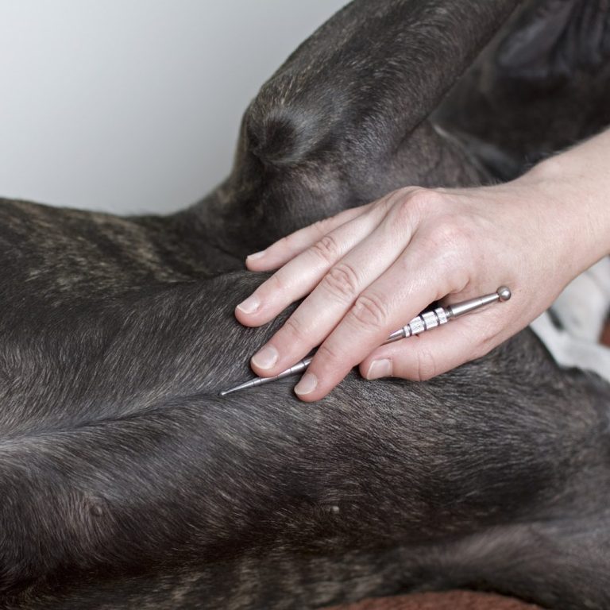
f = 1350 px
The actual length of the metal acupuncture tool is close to thirteen centimetres.
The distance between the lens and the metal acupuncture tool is fifty-seven centimetres.
